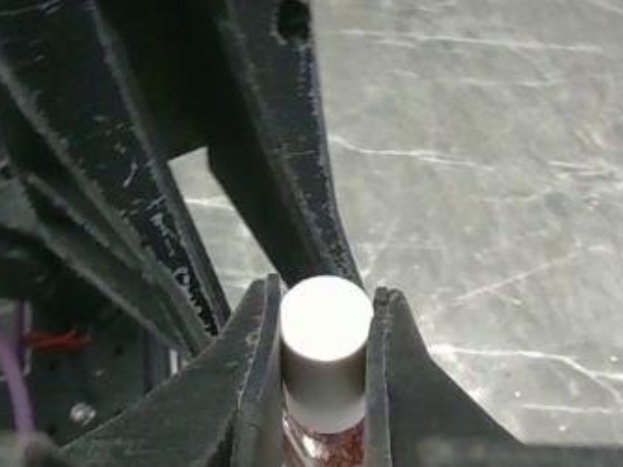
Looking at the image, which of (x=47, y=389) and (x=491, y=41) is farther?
(x=491, y=41)

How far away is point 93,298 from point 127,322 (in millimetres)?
25

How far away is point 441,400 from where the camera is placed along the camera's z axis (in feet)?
0.295

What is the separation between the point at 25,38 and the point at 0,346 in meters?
0.327

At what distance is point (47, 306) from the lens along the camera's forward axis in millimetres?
476

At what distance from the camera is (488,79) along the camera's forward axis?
554 mm

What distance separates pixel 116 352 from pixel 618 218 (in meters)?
0.314

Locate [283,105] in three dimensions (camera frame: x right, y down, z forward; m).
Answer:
(-0.005, -0.025, 0.155)

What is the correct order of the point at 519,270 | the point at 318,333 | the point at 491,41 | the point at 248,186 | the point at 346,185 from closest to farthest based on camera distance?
the point at 318,333 < the point at 248,186 < the point at 519,270 < the point at 346,185 < the point at 491,41

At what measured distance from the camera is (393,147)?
0.540 metres

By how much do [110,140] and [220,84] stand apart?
2.8 cm

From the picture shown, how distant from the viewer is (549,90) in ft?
1.773

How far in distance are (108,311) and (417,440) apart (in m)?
0.436

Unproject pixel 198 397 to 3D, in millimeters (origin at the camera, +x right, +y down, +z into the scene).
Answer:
(-13, 18, 93)

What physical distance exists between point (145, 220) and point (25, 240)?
0.879 feet

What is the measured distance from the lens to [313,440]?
0.148 meters

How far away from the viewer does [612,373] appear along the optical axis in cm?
44.1

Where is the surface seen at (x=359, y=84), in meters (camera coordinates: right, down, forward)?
(0.035, -0.106, 0.572)

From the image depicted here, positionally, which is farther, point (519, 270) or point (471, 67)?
point (471, 67)

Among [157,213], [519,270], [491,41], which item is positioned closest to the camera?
[157,213]

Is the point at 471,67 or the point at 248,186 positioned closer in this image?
the point at 248,186

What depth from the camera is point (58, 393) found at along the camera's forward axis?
47.9cm

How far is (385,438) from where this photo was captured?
0.079m
